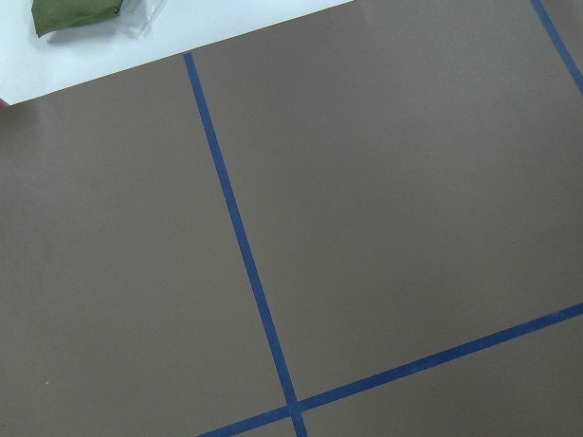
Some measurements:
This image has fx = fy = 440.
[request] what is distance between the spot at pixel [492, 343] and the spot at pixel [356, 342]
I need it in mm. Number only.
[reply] 127
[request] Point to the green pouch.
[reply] [77, 12]
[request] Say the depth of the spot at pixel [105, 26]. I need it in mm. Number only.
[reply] 629
